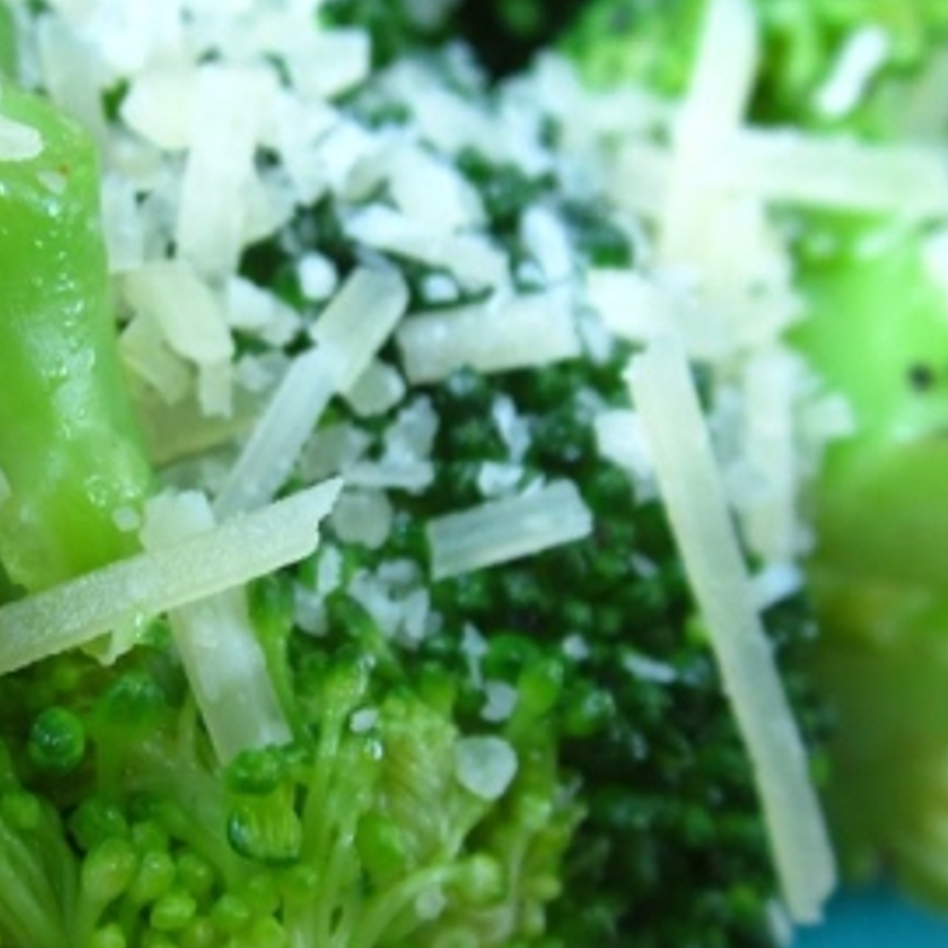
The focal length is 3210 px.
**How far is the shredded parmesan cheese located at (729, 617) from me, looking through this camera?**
around 4.2 inches

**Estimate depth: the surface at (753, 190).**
around 4.6 inches

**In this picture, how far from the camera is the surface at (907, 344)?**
around 4.6 inches

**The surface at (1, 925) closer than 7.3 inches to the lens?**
yes

